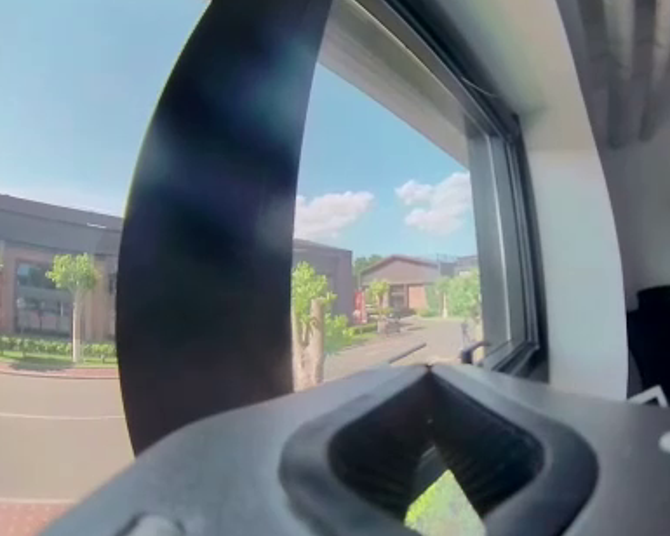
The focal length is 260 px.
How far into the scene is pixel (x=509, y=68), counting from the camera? approximately 20.2 inches
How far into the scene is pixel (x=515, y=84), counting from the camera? approximately 22.2 inches
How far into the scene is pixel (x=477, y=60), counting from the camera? approximately 20.5 inches
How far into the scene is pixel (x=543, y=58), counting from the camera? approximately 16.9 inches
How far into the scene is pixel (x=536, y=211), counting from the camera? approximately 26.2 inches
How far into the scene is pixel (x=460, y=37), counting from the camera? approximately 18.3 inches
